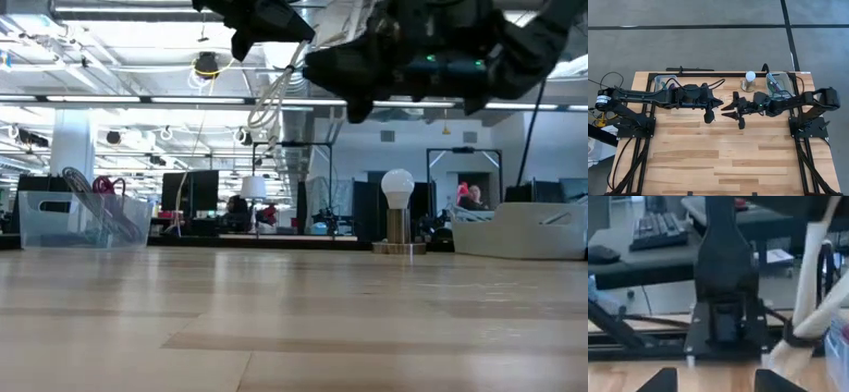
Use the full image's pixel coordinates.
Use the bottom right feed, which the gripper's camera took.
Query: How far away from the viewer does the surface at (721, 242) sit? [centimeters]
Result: 53.0 cm
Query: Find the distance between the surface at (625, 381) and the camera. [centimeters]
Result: 52.4 cm
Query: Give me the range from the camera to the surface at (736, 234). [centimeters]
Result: 53.3 cm
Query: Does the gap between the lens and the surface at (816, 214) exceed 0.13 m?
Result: no
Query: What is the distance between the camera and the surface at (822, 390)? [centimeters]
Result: 48.4 cm
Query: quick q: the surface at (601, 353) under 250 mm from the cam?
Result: no
